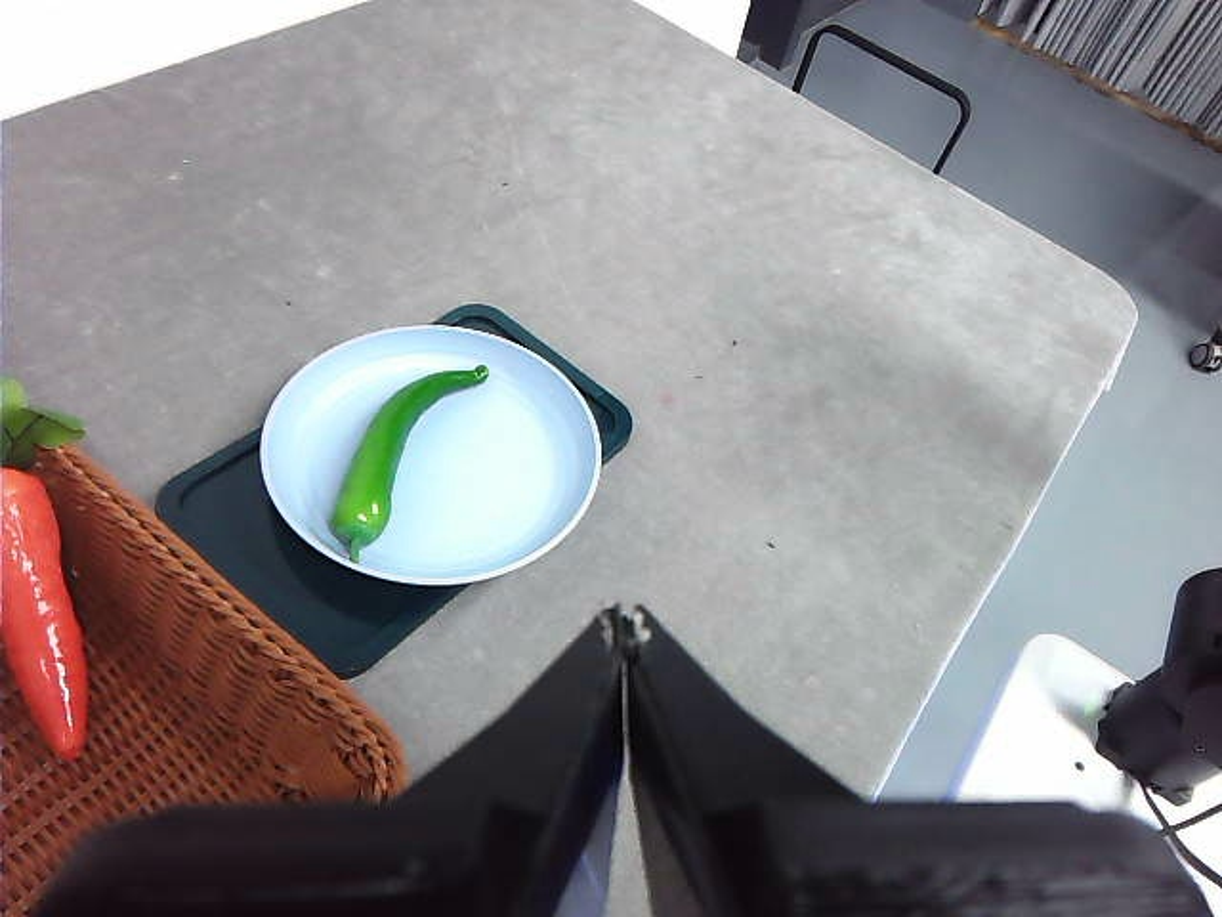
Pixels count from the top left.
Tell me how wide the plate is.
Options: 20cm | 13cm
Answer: 20cm
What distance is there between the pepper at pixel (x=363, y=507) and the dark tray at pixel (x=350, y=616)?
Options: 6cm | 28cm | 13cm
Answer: 6cm
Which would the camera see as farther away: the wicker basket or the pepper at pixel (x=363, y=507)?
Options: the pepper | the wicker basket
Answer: the pepper
